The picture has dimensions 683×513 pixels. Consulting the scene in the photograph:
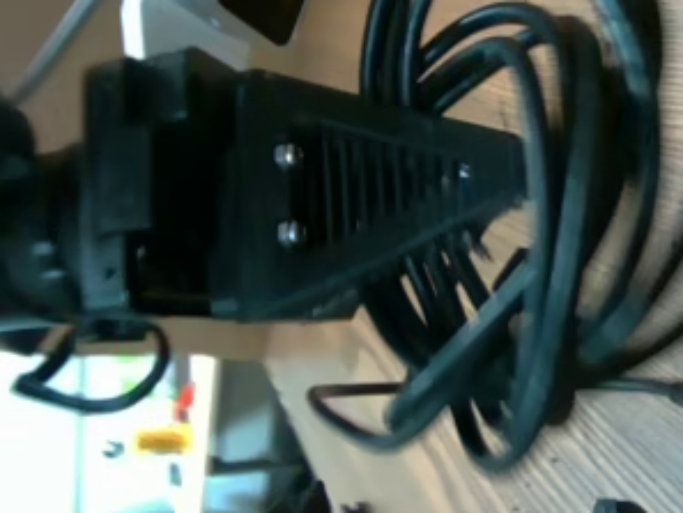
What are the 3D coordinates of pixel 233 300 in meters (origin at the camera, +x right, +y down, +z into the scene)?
(-0.026, 0.011, 0.196)

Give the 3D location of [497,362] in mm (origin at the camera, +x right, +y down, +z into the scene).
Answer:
(34, 23, 159)

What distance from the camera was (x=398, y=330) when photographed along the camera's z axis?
202 millimetres

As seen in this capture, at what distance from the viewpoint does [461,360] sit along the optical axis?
0.16m

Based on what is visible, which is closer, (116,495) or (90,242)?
(90,242)

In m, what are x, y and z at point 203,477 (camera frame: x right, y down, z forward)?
(-0.387, 0.639, 2.242)

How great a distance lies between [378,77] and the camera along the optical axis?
20.4 centimetres

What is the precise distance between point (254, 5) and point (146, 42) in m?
0.03

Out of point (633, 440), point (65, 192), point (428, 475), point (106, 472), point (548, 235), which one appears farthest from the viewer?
point (106, 472)

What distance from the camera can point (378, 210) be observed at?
0.631ft

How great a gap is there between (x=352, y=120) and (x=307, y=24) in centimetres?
71.6

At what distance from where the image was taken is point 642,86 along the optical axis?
0.447ft

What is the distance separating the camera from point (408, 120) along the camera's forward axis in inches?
7.52

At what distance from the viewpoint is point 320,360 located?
76.5 cm

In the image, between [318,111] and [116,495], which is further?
[116,495]

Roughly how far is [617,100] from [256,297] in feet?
0.33

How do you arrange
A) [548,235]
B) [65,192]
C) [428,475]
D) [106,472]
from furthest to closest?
[106,472]
[428,475]
[65,192]
[548,235]

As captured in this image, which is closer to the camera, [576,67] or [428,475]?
[576,67]

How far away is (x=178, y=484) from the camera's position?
2.39m

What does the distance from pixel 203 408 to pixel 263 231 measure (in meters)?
2.10

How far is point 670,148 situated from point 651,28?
173 millimetres

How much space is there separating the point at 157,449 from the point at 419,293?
2.25 metres

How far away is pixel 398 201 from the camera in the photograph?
0.19m
